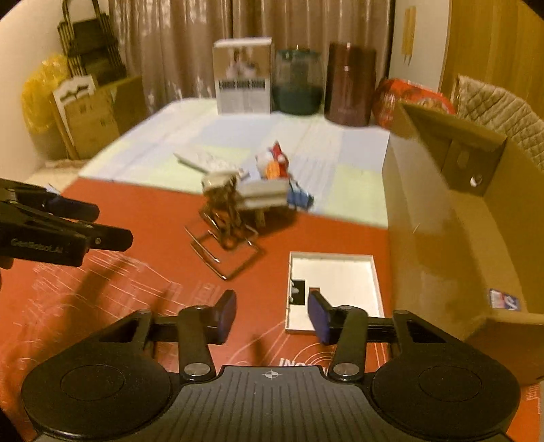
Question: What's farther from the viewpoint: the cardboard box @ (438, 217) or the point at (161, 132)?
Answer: That would be the point at (161, 132).

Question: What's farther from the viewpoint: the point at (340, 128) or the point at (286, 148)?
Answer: That would be the point at (340, 128).

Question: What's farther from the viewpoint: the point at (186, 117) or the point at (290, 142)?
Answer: That would be the point at (186, 117).

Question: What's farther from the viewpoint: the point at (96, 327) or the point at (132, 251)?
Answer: That would be the point at (132, 251).

